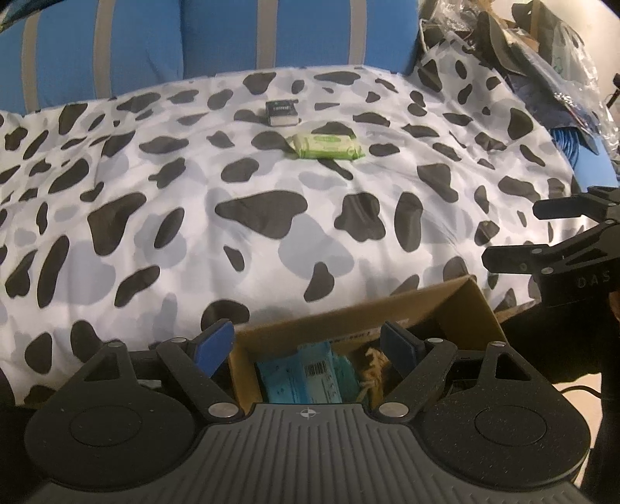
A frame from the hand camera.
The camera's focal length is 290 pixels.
What depth would a depth sensor at the camera report for the box located at (x=477, y=306)? About 27.7 centimetres
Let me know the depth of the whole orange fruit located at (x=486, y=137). Not in frame
